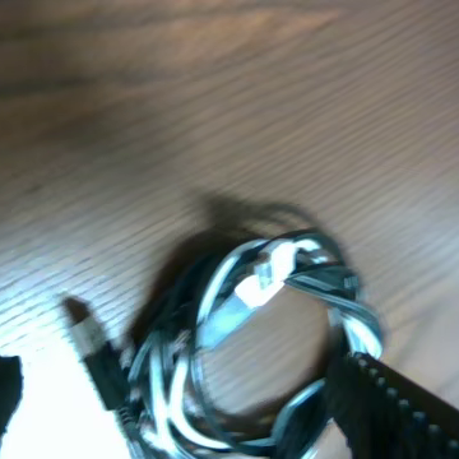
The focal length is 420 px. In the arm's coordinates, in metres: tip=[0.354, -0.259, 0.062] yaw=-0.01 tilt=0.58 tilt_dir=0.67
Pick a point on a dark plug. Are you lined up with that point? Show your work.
Dark plug: at (91, 347)
Where the gripper would land: (91, 301)
Error right in the image ~ 0.000 m
Error up in the image ~ -0.018 m
Image right, in the arm's axes = (cos(yaw), sin(yaw)) = (cos(-0.01), sin(-0.01)) = (1.000, -0.010)
Image up, in the arm's axes = (-sin(yaw), cos(yaw)) = (0.010, 1.000)
Move = error right * image right + error up * image up = 0.000 * (1.000, -0.010) + (-0.018) * (0.010, 1.000) = (0.000, -0.018) m
Goal = tip + move = (0.354, -0.259) + (0.000, -0.018) = (0.354, -0.277) m
Length of the move = sqrt(0.000**2 + (-0.018)**2) = 0.018 m
Lined up (within 0.02 m)? 0.018 < 0.02, so yes
